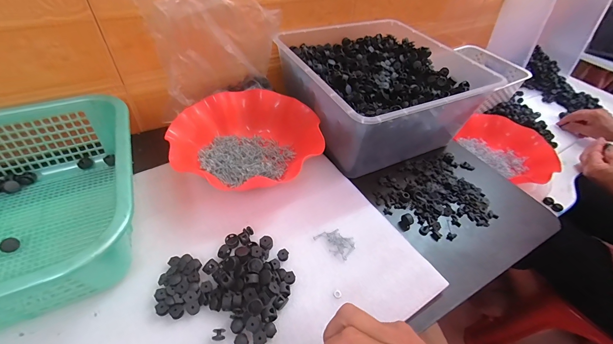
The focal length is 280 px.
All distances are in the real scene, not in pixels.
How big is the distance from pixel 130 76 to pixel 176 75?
7.3 centimetres

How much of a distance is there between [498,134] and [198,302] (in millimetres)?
762

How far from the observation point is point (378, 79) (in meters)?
0.525

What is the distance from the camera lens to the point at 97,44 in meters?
0.411

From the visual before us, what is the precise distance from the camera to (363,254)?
0.369 m

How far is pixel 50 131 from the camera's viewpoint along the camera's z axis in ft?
1.345

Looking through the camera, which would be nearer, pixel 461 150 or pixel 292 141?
pixel 292 141

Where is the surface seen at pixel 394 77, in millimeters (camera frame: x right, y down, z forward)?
(171, -183, 550)

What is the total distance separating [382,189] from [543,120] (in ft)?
2.290

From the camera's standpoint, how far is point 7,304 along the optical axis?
0.259m

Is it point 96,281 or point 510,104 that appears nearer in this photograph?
point 96,281

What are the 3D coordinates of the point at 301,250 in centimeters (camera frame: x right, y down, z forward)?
(-0.6, 10.3, 37.2)

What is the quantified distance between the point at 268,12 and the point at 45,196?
422 millimetres

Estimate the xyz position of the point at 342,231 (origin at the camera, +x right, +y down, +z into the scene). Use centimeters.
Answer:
(5.0, 8.3, 39.1)

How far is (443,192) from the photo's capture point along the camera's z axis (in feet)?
1.529

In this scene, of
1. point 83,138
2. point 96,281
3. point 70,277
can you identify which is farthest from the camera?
point 83,138

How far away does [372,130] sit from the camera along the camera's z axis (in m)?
0.390

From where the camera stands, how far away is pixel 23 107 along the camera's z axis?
0.395 m

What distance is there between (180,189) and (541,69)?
1.186m

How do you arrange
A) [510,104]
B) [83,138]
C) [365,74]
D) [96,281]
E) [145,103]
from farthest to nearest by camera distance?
[510,104], [365,74], [145,103], [83,138], [96,281]

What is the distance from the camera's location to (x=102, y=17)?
0.395m

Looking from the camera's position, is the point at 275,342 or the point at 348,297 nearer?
the point at 275,342

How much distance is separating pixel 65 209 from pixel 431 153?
0.591 meters
